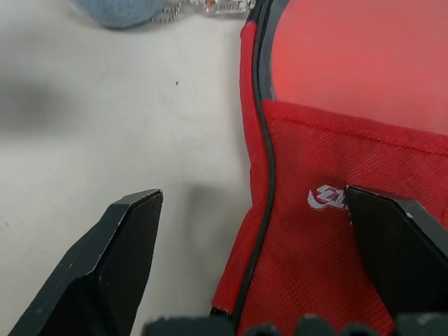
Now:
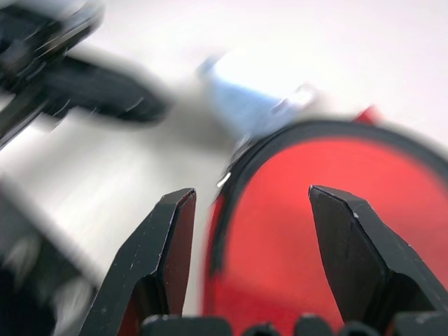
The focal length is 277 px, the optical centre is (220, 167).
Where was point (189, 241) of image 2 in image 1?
on the gripper
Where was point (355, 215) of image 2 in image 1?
on the gripper
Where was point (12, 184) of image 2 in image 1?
out of view
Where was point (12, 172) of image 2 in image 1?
out of view
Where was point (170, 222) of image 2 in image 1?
on the gripper
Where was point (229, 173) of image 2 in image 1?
moved
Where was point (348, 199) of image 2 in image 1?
on the gripper
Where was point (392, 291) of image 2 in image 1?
on the gripper
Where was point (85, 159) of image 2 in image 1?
out of view
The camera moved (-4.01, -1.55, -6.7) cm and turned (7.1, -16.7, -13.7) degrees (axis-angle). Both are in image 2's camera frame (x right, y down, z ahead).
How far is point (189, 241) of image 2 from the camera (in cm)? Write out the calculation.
Same point in image 1: it moves with the camera, so can't triangulate
Depth by eye ~ 8.7 cm
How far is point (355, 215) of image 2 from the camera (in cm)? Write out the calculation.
Same point in image 1: it moves with the camera, so can't triangulate
Depth by eye ~ 7.2 cm
